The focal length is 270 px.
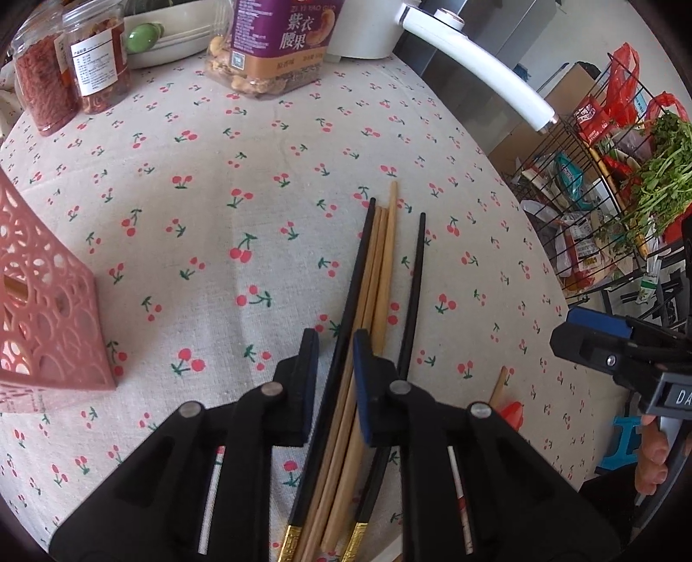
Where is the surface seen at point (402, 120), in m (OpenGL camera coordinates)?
(0.069, 0.151, -0.230)

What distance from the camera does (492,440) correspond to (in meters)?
0.050

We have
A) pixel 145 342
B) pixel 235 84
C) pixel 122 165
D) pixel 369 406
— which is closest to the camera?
pixel 369 406

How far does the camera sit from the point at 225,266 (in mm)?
130

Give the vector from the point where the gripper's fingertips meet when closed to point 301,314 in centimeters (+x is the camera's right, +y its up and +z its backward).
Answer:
(-1.6, 1.3, -0.1)

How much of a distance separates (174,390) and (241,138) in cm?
16.5

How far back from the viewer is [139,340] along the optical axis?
101 millimetres

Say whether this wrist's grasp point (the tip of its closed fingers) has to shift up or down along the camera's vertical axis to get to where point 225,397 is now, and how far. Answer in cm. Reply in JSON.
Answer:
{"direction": "down", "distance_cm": 2.3}

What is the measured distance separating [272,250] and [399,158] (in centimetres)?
13.6

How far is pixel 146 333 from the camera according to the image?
0.104 m

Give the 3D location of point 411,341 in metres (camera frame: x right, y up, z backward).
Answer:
(0.042, -0.038, -0.137)

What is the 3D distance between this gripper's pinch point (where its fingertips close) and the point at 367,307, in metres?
0.025

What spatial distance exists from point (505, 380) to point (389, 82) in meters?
0.333

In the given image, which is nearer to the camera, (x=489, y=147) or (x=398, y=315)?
(x=398, y=315)

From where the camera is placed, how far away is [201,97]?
17.2 cm

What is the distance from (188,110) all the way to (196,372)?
0.638ft

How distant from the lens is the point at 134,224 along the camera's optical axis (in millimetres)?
121

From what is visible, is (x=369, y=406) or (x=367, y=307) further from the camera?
(x=367, y=307)

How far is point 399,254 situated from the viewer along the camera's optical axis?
16.3 cm

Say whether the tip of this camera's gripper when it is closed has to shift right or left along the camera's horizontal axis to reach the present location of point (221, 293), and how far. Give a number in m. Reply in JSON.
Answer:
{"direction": "left", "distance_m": 0.056}

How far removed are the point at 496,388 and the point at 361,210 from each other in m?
0.152

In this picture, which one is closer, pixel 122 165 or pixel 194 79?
pixel 122 165

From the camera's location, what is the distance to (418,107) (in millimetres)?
252

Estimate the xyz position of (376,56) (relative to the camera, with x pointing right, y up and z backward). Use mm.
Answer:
(54, 273, -254)

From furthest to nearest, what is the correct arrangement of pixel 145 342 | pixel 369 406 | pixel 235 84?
pixel 235 84 → pixel 145 342 → pixel 369 406

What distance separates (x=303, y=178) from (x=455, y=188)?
0.442ft

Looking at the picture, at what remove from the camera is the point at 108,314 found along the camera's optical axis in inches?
3.92
